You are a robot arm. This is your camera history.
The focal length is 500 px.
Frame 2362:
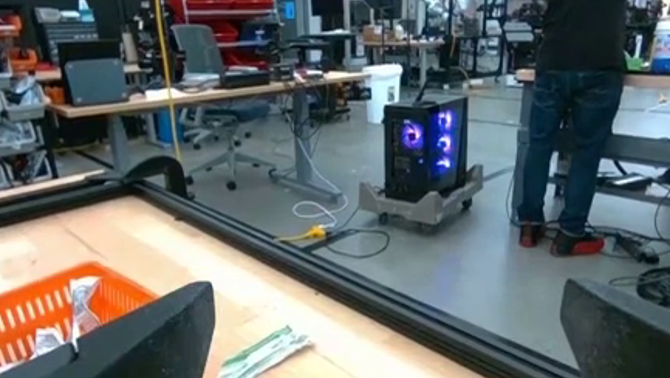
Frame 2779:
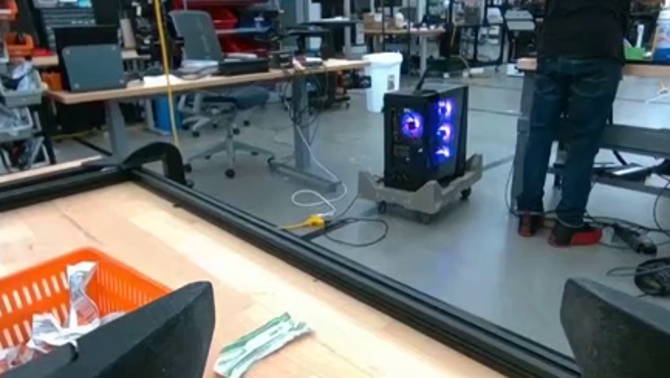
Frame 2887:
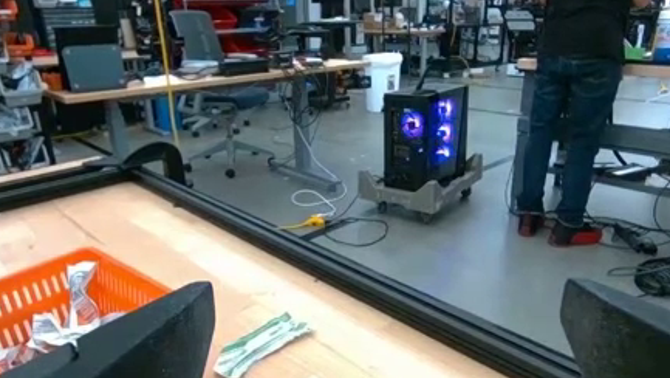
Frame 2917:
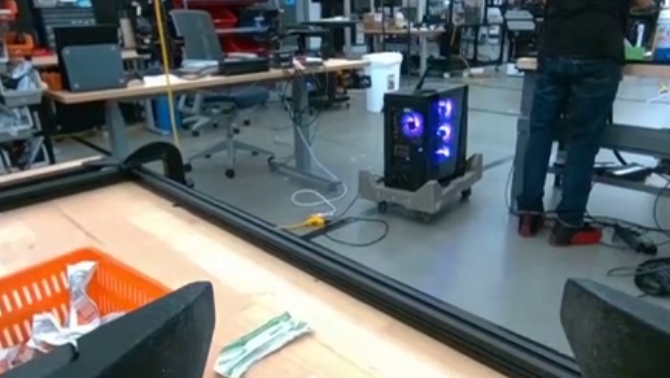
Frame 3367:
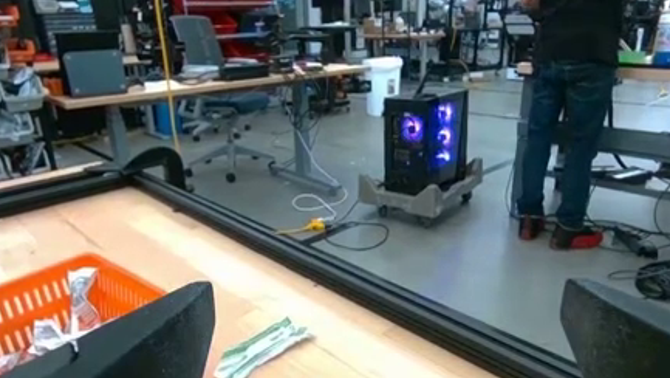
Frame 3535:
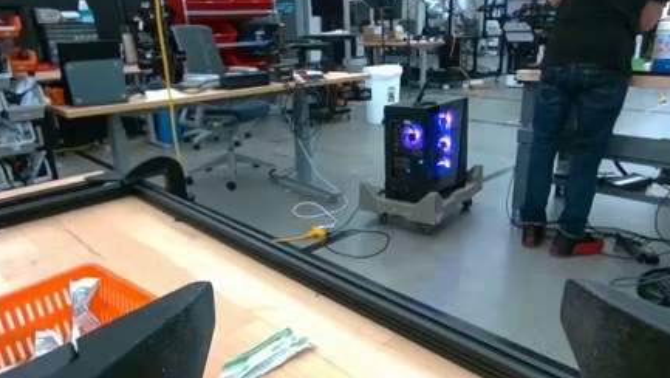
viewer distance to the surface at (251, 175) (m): 3.44
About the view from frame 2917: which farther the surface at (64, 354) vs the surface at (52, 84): surface at (52, 84)
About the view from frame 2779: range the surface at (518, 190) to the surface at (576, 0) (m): 0.82
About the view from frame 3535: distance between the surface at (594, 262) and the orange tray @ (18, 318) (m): 2.14
